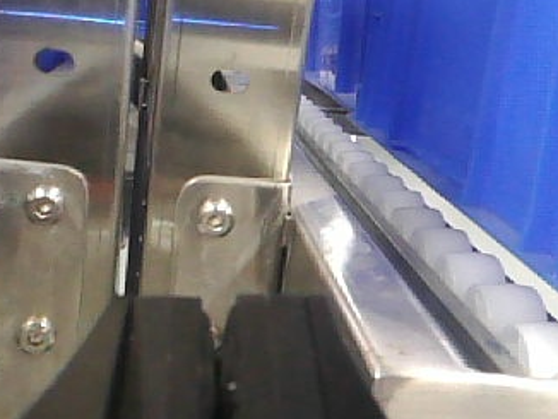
* **sensor-to-spot at x=469, y=67 distance:** 0.411 m
* **depth to the spot at x=300, y=406:** 0.087 m
* **measured distance the spot at x=495, y=180 to the spot at x=415, y=344:** 0.183 m
* **the spot at x=533, y=235 vs the spot at x=396, y=349 farther:** The spot at x=533, y=235
